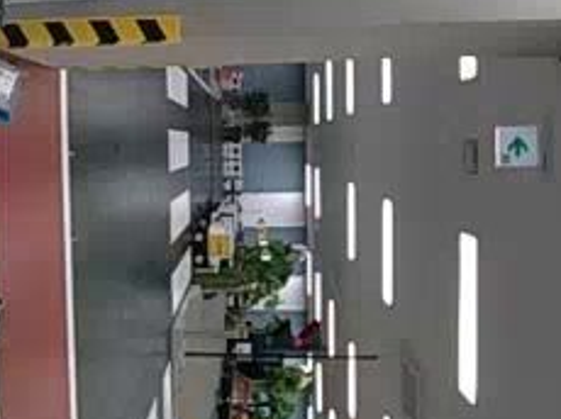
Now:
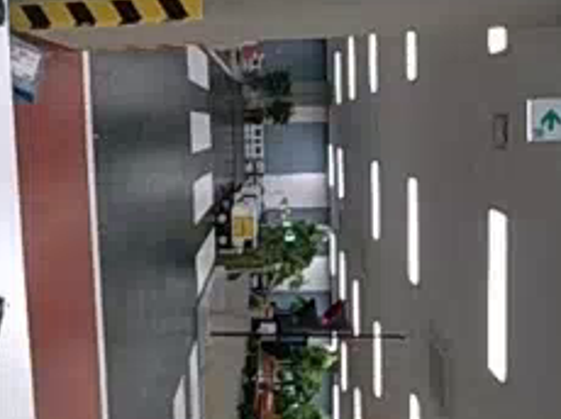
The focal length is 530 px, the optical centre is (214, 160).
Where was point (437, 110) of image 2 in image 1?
[411, 134]
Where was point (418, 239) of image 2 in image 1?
[392, 261]
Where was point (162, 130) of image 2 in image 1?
[139, 149]
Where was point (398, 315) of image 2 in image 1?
[373, 336]
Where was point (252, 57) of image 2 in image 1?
[231, 76]
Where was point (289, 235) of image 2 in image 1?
[265, 254]
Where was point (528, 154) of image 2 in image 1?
[496, 180]
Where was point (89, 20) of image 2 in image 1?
[67, 40]
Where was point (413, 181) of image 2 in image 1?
[388, 202]
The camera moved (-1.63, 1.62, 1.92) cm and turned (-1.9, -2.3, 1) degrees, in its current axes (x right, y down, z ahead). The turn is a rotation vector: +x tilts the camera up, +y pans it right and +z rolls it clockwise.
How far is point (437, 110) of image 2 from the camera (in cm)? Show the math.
Same point in image 1: (411, 134)
Lens distortion: small
Without the rotation = (411, 134) rotated by (1.9, 2.3, -1) degrees = (435, 112)
Shift in x = 435 - 437 = -2 px, too small to triangulate
Depth ≈ 532.4 cm
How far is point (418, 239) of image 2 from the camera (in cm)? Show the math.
Same point in image 1: (392, 261)
Lens distortion: small
Without the rotation = (392, 261) rotated by (1.9, 2.3, -1) degrees = (417, 241)
Shift in y = 241 - 239 = 2 px, too small to triangulate
Depth ≈ 620.3 cm
